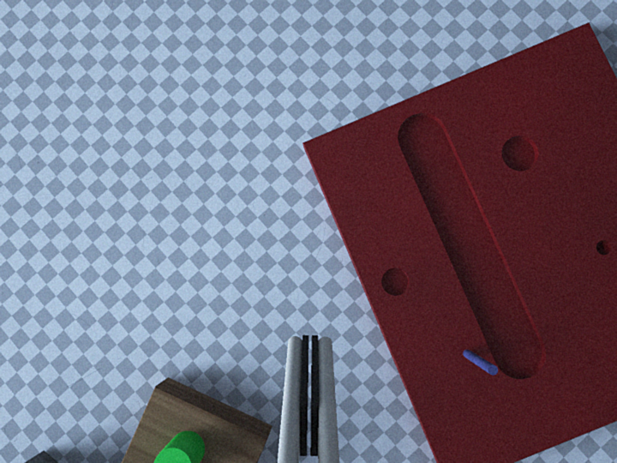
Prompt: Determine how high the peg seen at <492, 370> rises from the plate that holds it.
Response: About 4 cm.

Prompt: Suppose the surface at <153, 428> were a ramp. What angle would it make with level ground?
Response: About 0 degrees.

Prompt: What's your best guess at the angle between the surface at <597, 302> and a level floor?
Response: About 0 degrees.

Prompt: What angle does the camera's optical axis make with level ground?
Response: About 85 degrees.

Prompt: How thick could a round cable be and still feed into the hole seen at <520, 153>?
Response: About 2 cm.

